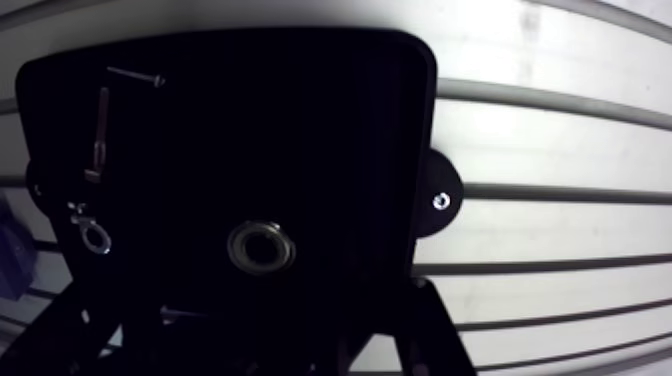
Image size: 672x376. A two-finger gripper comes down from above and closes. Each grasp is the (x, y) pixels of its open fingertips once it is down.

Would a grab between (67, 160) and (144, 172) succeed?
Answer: Yes

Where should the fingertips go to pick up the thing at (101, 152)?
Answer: [[72, 137], [138, 156]]

